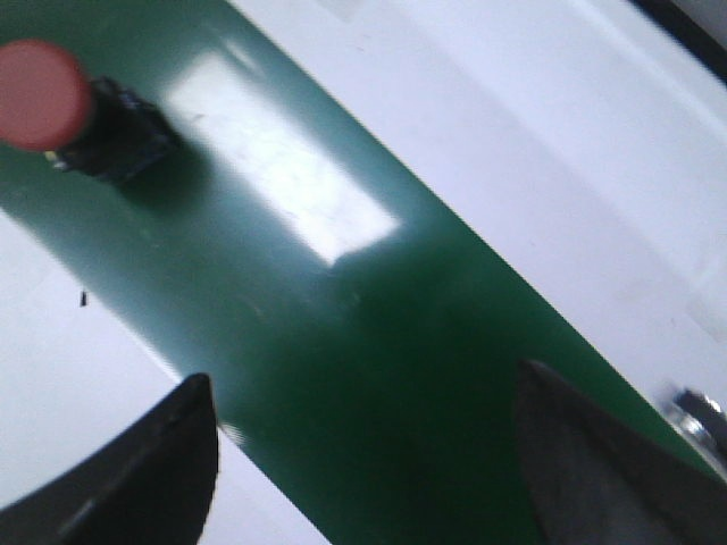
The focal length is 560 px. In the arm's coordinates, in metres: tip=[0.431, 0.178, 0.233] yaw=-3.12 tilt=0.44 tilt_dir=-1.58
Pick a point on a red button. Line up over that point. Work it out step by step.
Red button: pixel (47, 102)
Where the gripper would land: (368, 356)
Error right in the image ≈ -0.099 m
Error up in the image ≈ 0.088 m
Image right, in the arm's axes = (cos(yaw), sin(yaw)) = (cos(-3.12), sin(-3.12)) = (-1.000, -0.022)
Image up, in the arm's axes = (-sin(yaw), cos(yaw)) = (0.022, -1.000)
Move = error right × image right + error up × image up = -0.099 × (-1.000, -0.022) + 0.088 × (0.022, -1.000) = (0.101, -0.086) m
Target = tip + move = (0.431, 0.178) + (0.101, -0.086) = (0.532, 0.092) m
Distance to move = √(0.101² + (-0.086)²) = 0.133 m
Lined up before moving (within 0.02 m)? 0.133 ≥ 0.02, so no
